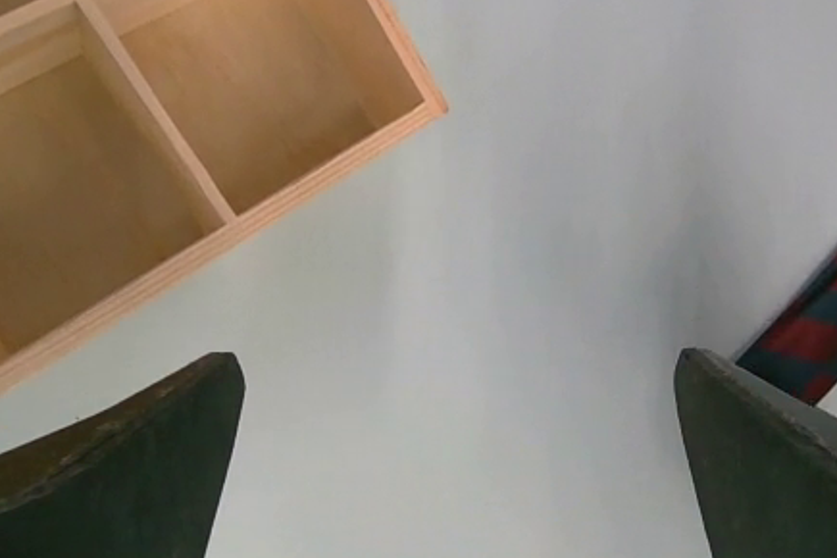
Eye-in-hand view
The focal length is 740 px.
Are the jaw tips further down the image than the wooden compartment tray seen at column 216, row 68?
Yes.

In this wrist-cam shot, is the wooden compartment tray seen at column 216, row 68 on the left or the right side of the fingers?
Should be left.

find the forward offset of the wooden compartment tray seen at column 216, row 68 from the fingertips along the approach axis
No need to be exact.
Approximately 6 inches.

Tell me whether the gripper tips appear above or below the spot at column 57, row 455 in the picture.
In the picture, the gripper tips are above the spot at column 57, row 455.

